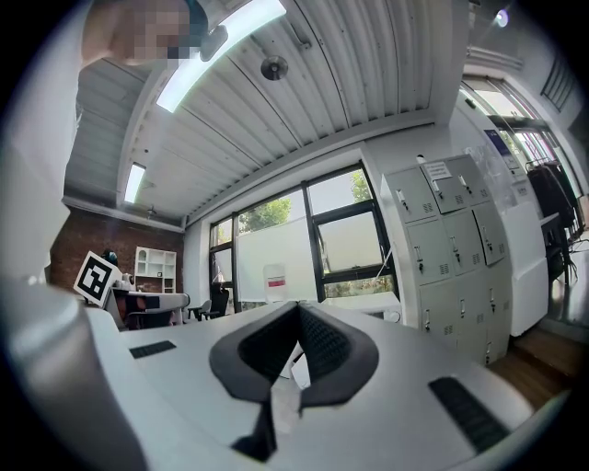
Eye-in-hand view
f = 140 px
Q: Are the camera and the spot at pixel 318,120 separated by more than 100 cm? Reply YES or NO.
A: YES
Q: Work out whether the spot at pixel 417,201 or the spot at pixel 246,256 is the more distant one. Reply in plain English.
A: Checking the spot at pixel 417,201 against the spot at pixel 246,256, the farther from the camera turns out to be the spot at pixel 246,256.
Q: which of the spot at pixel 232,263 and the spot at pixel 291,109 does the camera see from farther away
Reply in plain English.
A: Of the two, the spot at pixel 232,263 and the spot at pixel 291,109, the farther is the spot at pixel 232,263.
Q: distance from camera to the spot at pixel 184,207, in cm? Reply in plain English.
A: The distance between the lens and the spot at pixel 184,207 is 293 cm.
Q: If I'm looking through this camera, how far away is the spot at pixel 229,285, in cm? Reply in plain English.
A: The distance from the camera to the spot at pixel 229,285 is 263 cm.
